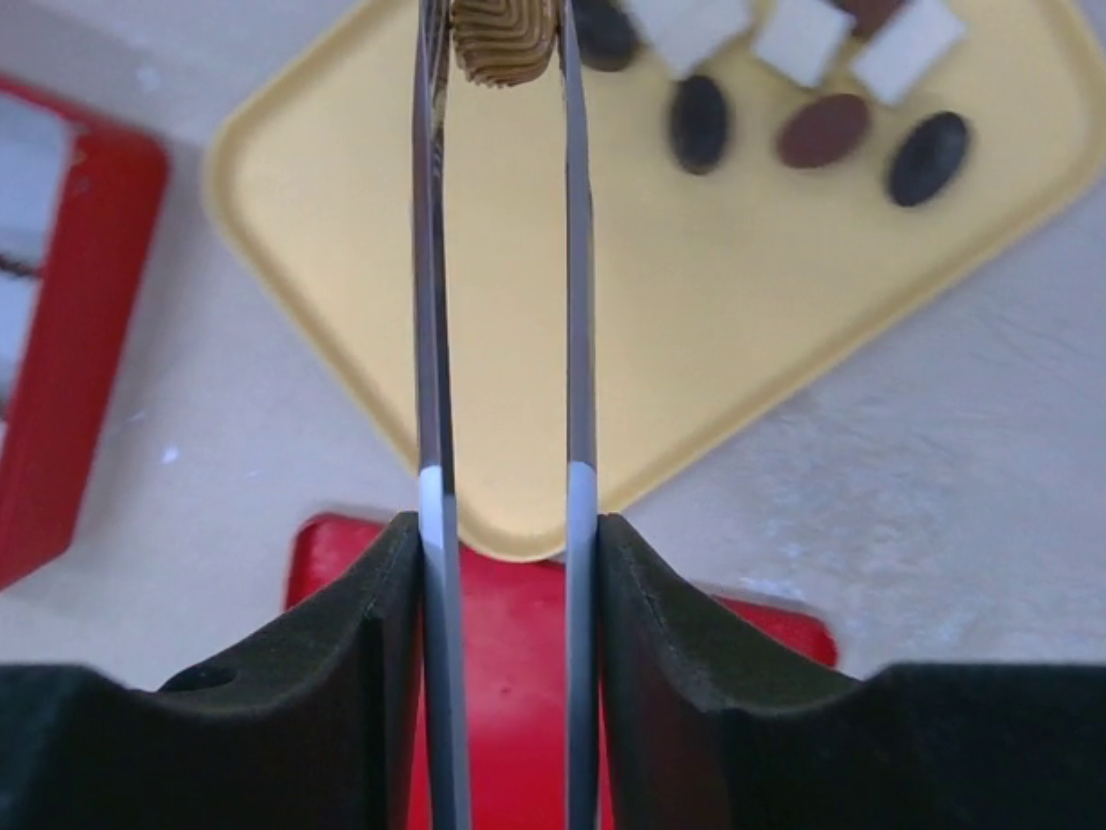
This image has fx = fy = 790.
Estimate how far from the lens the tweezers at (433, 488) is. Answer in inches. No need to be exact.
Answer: 5 inches
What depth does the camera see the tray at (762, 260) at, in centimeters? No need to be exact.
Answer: 32 centimeters
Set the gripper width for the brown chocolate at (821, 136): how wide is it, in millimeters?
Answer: 24 millimeters
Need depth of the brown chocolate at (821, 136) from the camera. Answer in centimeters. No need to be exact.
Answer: 29 centimeters
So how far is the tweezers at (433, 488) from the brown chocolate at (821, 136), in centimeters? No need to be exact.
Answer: 24 centimeters
